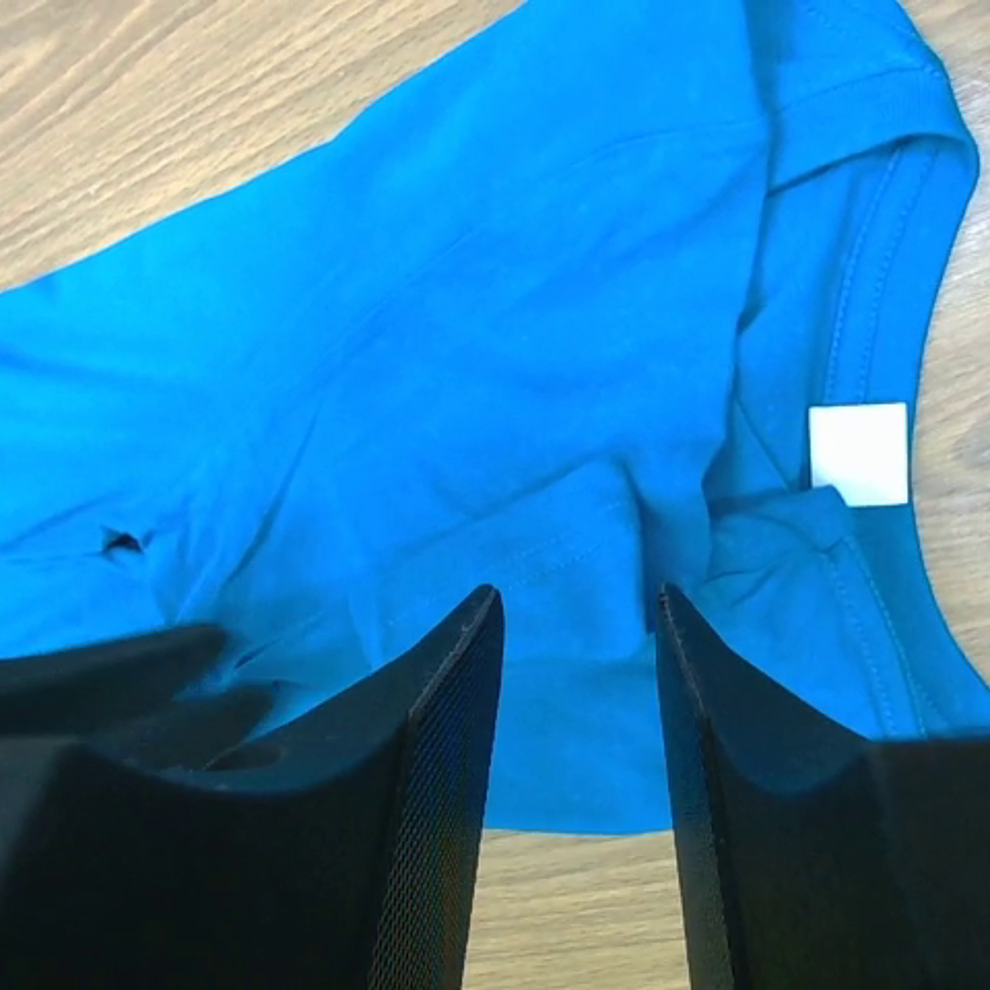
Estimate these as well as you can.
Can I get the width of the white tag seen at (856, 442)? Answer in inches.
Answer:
0.9 inches
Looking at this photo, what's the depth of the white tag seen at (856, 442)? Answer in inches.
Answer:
7.9 inches
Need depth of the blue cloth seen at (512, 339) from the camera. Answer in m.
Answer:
0.217 metres
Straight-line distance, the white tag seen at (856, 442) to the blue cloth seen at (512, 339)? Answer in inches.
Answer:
3.7 inches
